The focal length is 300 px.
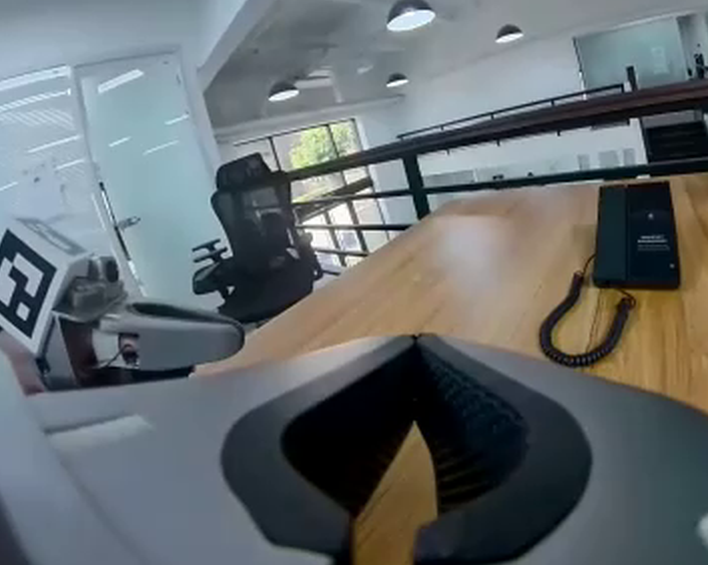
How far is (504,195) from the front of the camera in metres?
0.81

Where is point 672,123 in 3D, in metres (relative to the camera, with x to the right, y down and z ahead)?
(4.532, -1.968, 2.445)

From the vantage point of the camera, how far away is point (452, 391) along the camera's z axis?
0.304 feet

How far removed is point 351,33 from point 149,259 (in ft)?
15.62

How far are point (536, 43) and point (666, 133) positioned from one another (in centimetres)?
265.3

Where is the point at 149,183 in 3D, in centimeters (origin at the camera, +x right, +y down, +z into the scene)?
(-175.6, -71.9, 232.8)

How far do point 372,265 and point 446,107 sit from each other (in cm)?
578.6

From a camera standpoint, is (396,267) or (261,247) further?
(261,247)

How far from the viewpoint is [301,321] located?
0.60 metres

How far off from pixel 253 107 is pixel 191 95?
268.2 cm

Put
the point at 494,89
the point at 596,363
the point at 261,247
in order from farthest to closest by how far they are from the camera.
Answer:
the point at 494,89
the point at 261,247
the point at 596,363

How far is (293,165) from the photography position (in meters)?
5.21

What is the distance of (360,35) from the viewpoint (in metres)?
4.26

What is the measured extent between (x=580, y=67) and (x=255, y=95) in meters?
5.64

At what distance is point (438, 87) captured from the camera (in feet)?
16.43

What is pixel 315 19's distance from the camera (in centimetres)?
355.2

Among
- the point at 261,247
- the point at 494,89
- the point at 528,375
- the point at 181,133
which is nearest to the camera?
the point at 528,375

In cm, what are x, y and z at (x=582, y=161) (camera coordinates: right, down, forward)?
(360.4, -174.8, 366.9)

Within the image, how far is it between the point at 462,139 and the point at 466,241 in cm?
53.2

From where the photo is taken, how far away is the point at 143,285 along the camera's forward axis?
2.50 meters

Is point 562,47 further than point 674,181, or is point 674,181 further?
point 562,47

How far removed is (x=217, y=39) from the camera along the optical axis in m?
1.80

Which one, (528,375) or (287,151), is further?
(287,151)
